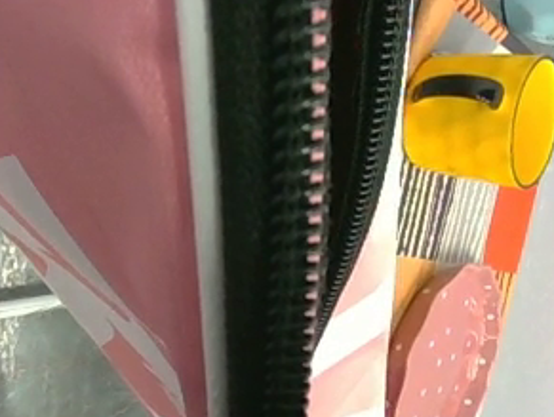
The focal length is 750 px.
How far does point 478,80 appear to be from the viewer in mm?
477

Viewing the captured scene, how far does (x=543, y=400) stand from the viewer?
0.773 meters

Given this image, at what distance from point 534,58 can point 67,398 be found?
36.6 centimetres

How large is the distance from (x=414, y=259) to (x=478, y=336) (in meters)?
0.165

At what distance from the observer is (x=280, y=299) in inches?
2.87

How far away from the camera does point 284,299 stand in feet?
0.239

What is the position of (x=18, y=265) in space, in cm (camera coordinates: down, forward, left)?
(2.4, 31.3, 11.0)

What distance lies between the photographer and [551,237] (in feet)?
2.579

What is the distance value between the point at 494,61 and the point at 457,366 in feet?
1.003

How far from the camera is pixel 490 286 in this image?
2.285 ft

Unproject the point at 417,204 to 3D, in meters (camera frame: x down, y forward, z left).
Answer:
(-0.002, 0.588, -0.109)

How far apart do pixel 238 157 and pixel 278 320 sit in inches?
0.65

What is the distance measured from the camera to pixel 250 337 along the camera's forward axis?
0.244 feet

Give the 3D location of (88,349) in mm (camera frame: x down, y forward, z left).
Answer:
(67, 351, 91)

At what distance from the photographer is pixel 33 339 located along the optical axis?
325 millimetres

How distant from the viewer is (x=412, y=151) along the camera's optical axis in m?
0.548
